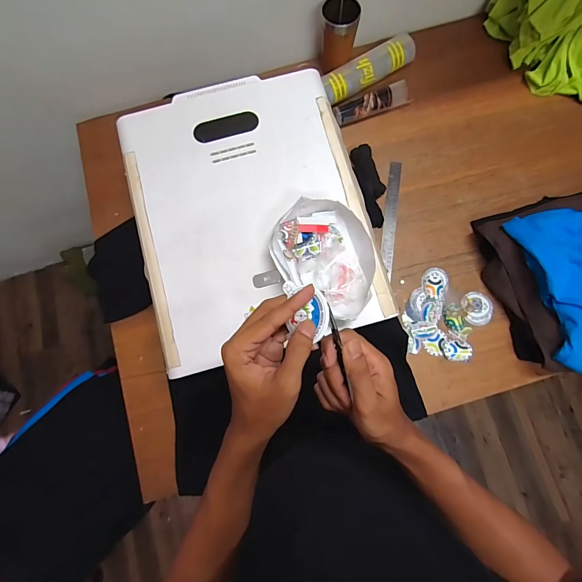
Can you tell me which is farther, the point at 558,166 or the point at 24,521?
the point at 24,521

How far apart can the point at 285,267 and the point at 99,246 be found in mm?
489

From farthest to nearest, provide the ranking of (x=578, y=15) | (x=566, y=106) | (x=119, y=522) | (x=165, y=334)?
(x=119, y=522) → (x=566, y=106) → (x=578, y=15) → (x=165, y=334)

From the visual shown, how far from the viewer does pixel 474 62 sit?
33.98 inches

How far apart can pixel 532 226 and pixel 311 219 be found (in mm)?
448

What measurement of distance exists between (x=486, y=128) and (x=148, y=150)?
769 mm

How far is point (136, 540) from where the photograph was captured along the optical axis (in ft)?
4.24

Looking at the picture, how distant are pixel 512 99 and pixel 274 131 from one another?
24.72 inches

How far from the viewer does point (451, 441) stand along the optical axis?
4.627ft

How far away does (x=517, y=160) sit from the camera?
0.78 metres

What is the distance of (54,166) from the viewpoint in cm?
135.7

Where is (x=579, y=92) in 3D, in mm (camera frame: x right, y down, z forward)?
(684, -470, 789)

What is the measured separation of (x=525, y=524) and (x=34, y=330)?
1838 mm

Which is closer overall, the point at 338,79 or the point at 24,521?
the point at 338,79

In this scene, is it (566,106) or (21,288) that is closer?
(566,106)

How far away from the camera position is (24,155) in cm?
126.2

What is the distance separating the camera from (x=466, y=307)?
2.347ft

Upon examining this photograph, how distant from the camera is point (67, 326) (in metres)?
1.53

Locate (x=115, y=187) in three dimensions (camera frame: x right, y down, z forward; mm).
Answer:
(-418, -246, 794)

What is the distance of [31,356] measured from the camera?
58.99 inches

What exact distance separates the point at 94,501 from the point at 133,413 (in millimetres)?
535

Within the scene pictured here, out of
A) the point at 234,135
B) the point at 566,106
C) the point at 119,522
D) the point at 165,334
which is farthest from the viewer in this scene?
the point at 119,522

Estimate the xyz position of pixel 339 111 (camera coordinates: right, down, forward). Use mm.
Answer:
(115, -422, 782)
